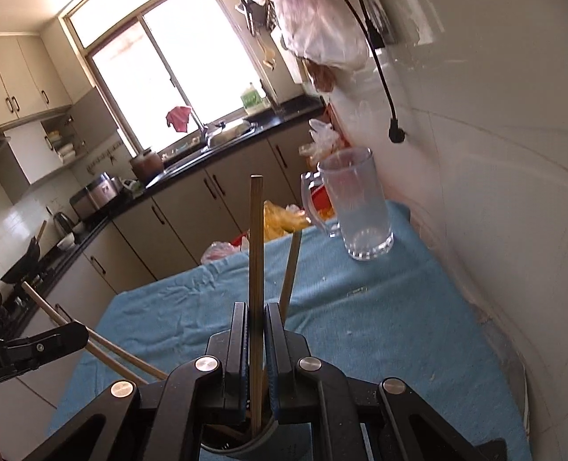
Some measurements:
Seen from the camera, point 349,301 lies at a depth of 34 cm.
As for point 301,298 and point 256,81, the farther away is point 256,81.
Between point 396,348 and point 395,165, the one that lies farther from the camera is point 395,165.
